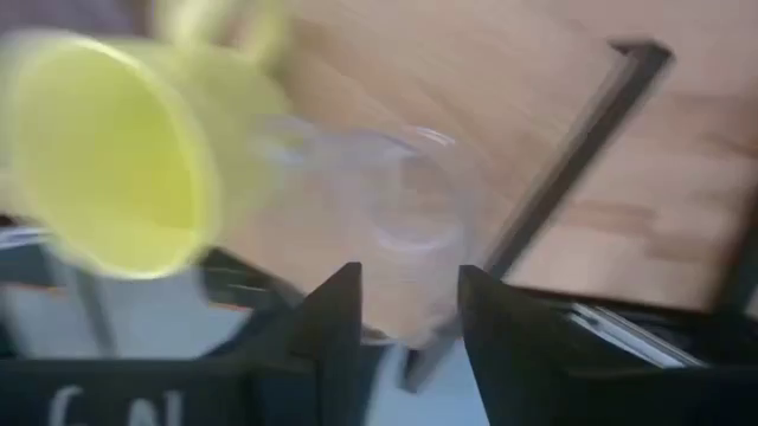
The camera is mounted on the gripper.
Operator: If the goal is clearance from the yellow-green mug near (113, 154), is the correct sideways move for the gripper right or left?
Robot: right
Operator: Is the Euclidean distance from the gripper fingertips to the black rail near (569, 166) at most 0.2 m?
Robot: yes
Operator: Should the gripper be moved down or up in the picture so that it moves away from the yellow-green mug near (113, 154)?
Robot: down
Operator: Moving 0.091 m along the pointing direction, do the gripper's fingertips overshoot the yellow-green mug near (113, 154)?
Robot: yes
